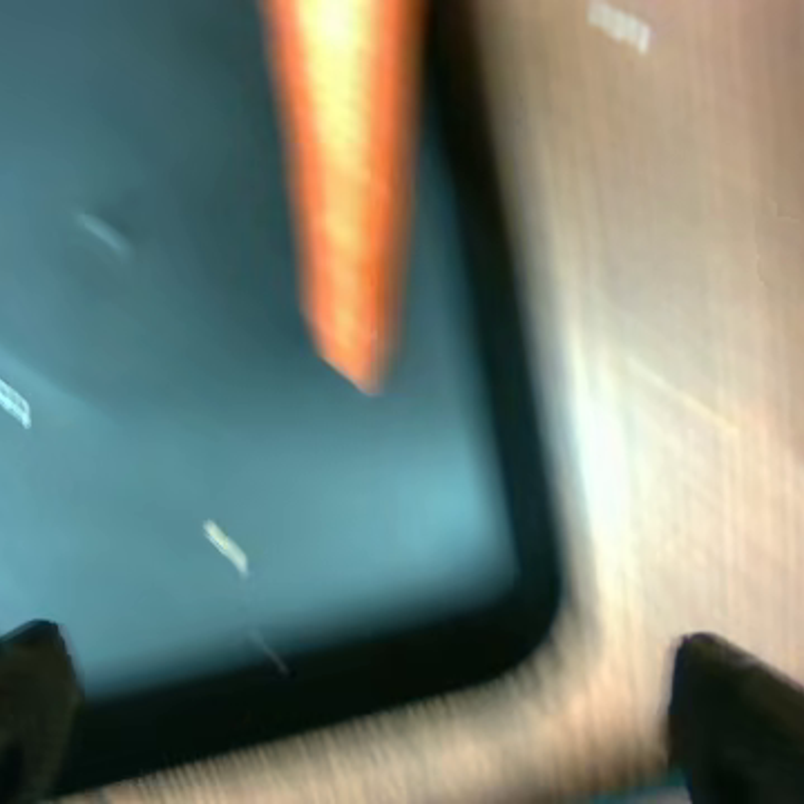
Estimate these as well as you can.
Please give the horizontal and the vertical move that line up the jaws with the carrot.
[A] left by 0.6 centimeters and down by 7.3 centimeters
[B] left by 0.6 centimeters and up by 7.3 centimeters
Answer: [B] left by 0.6 centimeters and up by 7.3 centimeters
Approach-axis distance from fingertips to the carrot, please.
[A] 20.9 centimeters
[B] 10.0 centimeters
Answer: [B] 10.0 centimeters
